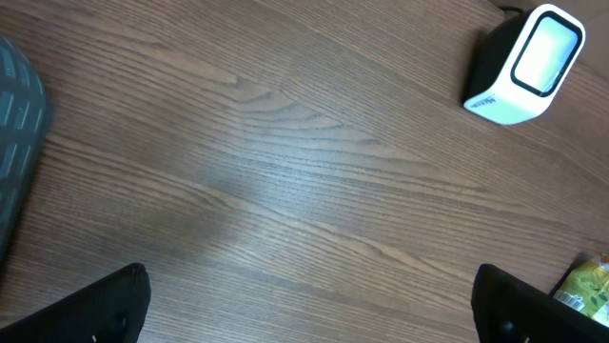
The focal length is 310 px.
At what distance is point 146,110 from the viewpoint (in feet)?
1.02

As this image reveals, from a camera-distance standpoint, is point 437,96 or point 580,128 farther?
point 580,128

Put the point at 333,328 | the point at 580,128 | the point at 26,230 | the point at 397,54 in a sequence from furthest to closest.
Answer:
the point at 580,128, the point at 397,54, the point at 333,328, the point at 26,230

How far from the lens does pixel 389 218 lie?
390 millimetres

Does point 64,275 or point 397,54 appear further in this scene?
point 397,54

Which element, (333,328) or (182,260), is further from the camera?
(333,328)

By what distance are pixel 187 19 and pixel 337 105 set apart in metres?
0.19

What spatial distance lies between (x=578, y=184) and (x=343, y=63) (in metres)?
0.44

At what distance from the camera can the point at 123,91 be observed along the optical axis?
30.4cm

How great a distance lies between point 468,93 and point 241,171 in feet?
1.03

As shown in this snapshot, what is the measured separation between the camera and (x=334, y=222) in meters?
0.37

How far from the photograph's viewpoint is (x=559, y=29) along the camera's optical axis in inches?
14.26

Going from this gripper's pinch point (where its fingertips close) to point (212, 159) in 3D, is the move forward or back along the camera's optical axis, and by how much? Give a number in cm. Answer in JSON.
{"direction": "forward", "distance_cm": 23.3}

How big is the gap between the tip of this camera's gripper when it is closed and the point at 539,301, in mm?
59

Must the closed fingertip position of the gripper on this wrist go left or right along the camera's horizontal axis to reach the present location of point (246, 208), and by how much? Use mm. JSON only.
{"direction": "left", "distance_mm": 66}

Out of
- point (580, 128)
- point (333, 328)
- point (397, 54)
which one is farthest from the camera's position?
point (580, 128)

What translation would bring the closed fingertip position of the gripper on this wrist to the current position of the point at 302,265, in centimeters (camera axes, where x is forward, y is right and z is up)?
(26.0, -0.6, -7.2)

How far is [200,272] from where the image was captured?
32.2cm

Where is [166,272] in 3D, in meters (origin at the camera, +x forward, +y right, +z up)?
(0.313, -0.144, -0.101)

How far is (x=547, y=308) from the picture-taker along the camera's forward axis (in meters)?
0.07

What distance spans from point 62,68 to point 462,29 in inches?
19.00

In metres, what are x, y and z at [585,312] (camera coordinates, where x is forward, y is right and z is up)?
(0.439, 0.398, -0.200)

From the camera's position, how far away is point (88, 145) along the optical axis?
0.29 m

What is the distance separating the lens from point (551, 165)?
477mm

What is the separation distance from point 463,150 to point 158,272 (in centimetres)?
40.7

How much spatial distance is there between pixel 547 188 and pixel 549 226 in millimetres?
59

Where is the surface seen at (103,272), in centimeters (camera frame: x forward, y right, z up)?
(29.6, -19.9, -9.6)
